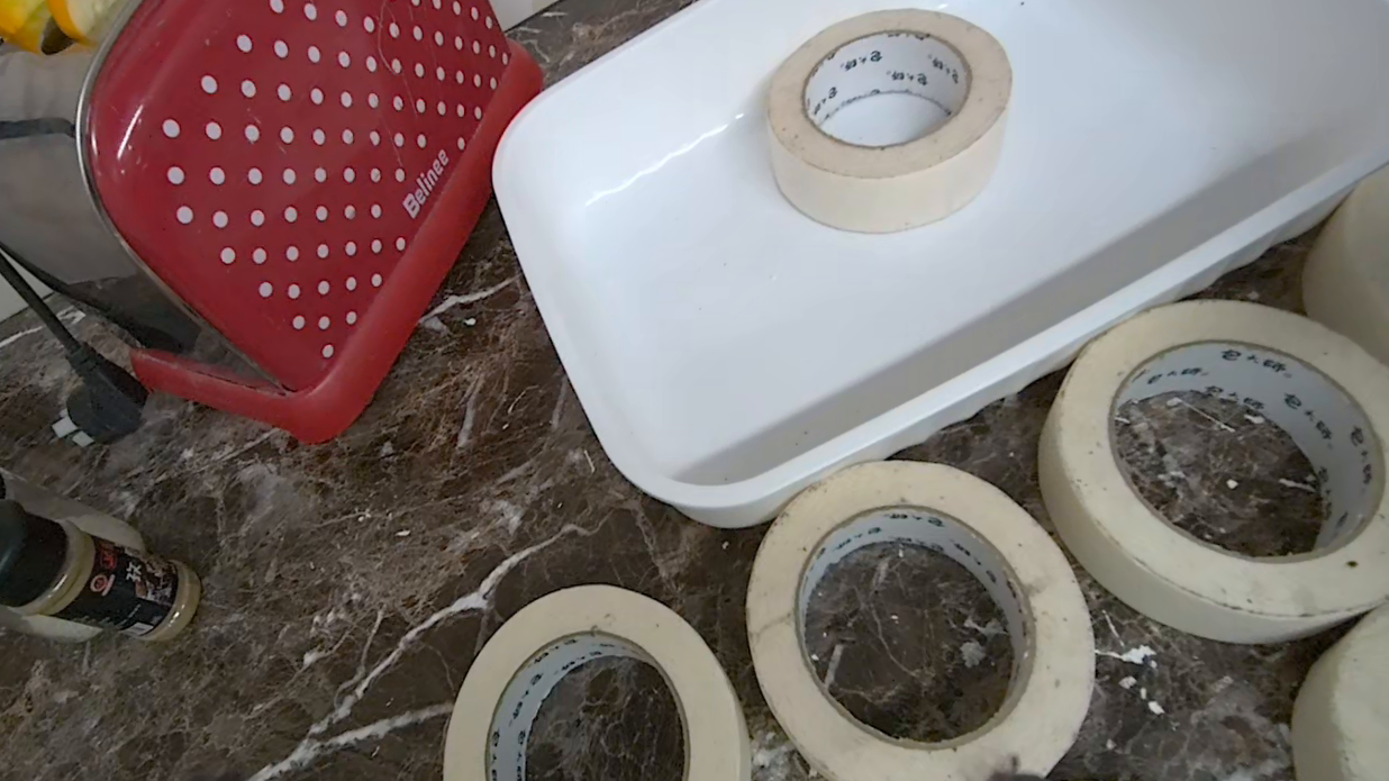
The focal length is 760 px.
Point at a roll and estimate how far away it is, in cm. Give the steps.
Location: (1224, 348)
Opposite edges: (1171, 625), (1321, 326)
Apparent size = √((1321 - 1171)² + (625 - 326)²) = 335 px
True size ≈ 11.8 cm
Depth = focal length · true size / apparent size = 760 · 11.8 / 335 = 26.8 cm
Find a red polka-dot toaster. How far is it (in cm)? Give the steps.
Location: (310, 82)
Opposite edges: (119, 20), (467, 233)
Apparent size = √((467 - 119)² + (233 - 20)²) = 408 px
True size ≈ 18.8 cm
Depth = focal length · true size / apparent size = 760 · 18.8 / 408 = 35.0 cm
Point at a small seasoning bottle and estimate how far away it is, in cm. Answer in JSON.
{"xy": [18, 560], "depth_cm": 31.8}
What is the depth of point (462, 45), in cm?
42.9
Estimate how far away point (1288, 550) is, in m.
0.28
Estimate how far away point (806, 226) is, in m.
0.40
